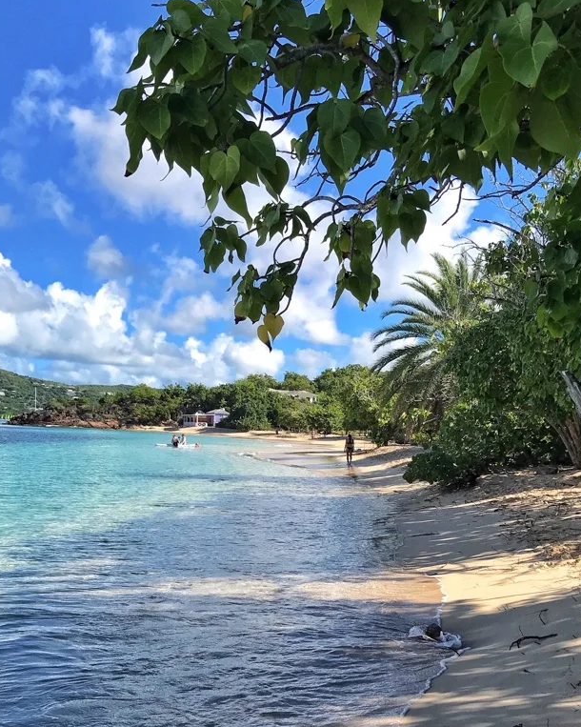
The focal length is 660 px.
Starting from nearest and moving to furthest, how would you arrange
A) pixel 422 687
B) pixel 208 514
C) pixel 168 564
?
pixel 422 687
pixel 168 564
pixel 208 514

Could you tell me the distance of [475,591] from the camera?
7.46m

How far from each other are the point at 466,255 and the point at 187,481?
2240 centimetres

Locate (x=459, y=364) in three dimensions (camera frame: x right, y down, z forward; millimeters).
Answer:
(4048, 28, 15699)

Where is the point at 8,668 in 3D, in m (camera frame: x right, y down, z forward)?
(-2.51, 2.71, 5.80)

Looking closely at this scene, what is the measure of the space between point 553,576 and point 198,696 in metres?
4.08

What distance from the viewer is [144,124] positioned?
145 cm

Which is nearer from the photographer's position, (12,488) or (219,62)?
(219,62)

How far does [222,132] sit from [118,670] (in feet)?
17.3

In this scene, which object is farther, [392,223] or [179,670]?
[179,670]

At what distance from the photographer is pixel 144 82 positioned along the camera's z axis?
1.54 meters

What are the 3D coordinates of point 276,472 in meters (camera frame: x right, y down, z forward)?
(-0.74, 5.88, 35.42)

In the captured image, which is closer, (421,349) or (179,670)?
(179,670)

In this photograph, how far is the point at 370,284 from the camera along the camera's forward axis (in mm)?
2448

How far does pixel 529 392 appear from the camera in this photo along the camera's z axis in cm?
1338

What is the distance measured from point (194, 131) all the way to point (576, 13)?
949 millimetres

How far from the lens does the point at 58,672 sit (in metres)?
5.65

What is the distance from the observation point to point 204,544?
12463 millimetres

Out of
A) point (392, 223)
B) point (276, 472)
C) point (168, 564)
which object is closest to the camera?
point (392, 223)

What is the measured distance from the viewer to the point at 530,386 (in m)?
12.7

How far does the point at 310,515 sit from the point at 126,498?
8224mm

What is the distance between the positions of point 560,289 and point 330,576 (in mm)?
6824

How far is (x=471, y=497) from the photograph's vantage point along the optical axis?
15295 mm
